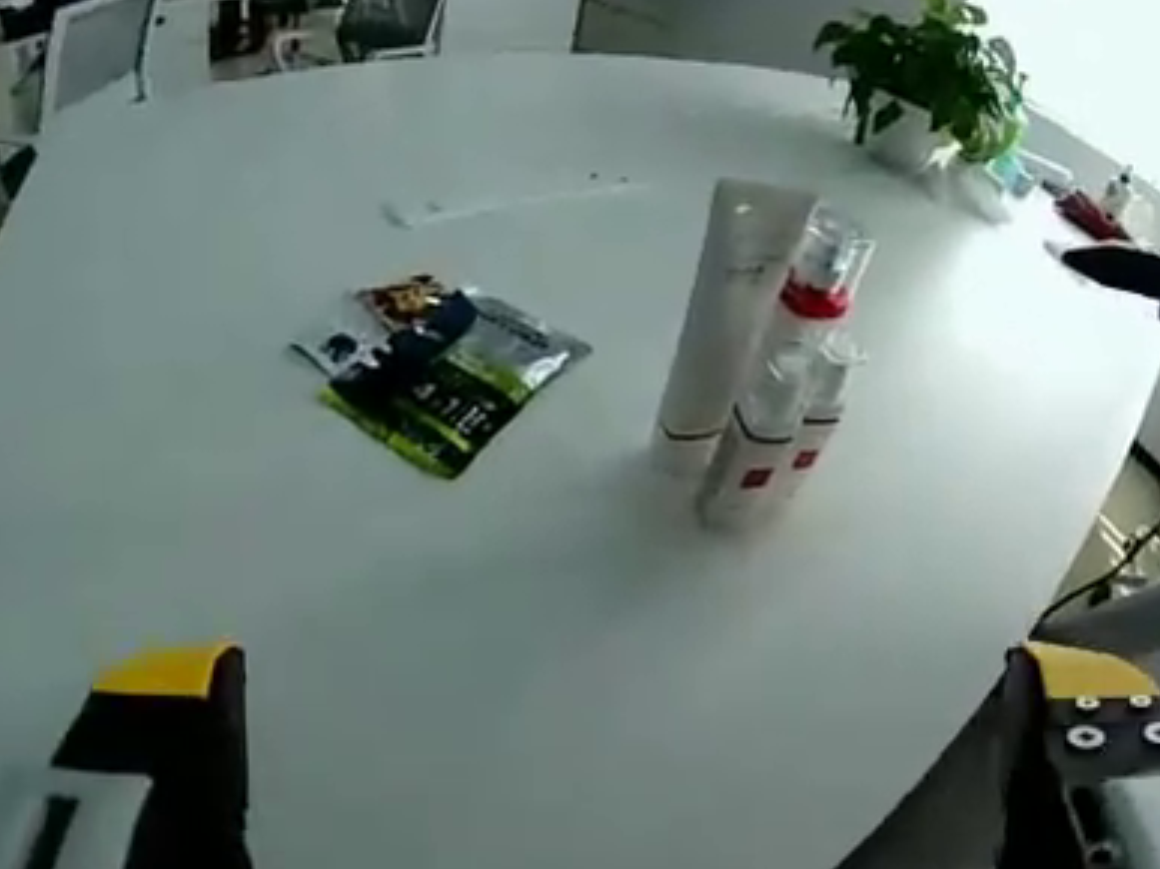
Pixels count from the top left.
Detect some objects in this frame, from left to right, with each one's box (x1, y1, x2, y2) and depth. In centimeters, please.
- green snack packet: [321, 294, 590, 479]; 39.2 cm
- white squeeze tube: [650, 180, 815, 476]; 28.7 cm

